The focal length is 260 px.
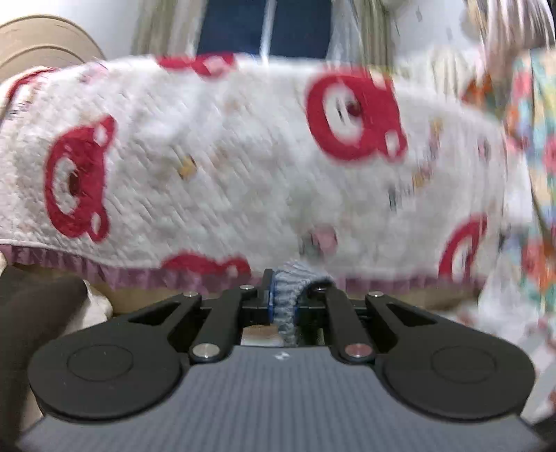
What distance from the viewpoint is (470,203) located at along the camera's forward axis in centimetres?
55.3

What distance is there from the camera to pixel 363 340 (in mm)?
64

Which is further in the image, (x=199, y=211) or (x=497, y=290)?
(x=497, y=290)

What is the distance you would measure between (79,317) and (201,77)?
518 millimetres

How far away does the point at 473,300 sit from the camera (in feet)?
2.086

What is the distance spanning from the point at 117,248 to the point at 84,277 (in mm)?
127

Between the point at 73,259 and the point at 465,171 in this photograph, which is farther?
the point at 465,171

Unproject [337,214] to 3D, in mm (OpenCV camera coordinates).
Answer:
(107, -2, 500)

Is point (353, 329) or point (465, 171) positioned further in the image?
point (465, 171)

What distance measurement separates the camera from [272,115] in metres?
0.465

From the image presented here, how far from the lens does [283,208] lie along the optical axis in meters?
0.481

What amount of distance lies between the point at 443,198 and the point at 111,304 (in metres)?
0.800

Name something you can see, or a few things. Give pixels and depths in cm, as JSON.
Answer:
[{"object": "bear-print quilt", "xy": [243, 167], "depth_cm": 45.8}]

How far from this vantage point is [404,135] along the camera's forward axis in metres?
0.505

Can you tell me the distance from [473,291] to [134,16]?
10.226ft

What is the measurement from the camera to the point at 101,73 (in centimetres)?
41.4

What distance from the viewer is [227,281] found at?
1.585 ft

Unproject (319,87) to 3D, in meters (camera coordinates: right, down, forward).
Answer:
(0.076, -0.258, 0.481)
